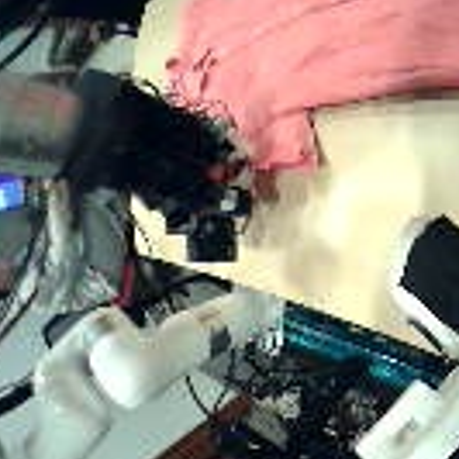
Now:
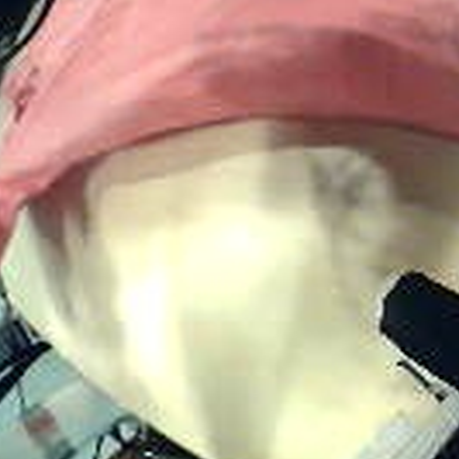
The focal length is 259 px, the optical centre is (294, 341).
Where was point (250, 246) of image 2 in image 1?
[421, 157]
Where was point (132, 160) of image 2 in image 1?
[344, 117]
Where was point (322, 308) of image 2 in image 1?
[458, 182]
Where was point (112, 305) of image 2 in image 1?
[308, 206]
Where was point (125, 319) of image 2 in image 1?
[320, 213]
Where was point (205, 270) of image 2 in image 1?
[394, 171]
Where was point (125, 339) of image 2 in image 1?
[314, 230]
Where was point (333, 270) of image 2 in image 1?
out of view
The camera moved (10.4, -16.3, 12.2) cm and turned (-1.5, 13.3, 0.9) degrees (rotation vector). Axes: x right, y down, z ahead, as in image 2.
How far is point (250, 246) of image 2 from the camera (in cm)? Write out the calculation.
Match in image 1: (421, 157)
Lens distortion: too large to triangulate
Depth by eye ≈ 12.9 cm
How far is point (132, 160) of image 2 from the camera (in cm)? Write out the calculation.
Match in image 1: (344, 117)
Lens distortion: too large to triangulate
Depth by eye ≈ 13.0 cm
